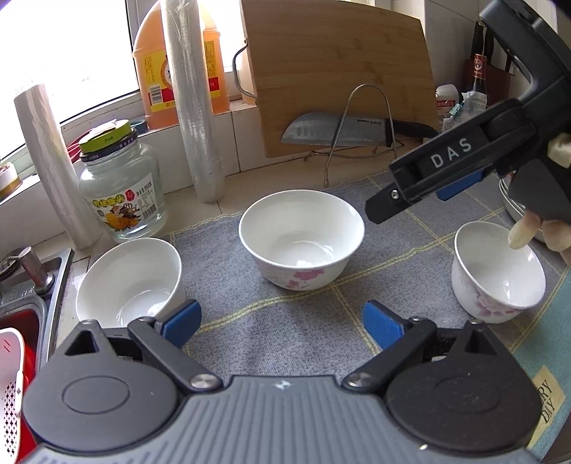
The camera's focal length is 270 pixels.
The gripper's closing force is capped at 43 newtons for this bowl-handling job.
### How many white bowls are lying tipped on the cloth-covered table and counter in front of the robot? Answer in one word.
Three

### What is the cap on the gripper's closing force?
43 newtons

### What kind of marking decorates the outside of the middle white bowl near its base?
Pinkish floral print

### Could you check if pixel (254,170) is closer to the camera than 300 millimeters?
no

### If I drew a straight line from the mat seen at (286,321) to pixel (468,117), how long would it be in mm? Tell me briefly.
It's about 546 millimeters.

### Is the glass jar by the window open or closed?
The glass jar is closed with a lid.

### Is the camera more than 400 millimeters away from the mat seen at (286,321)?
no

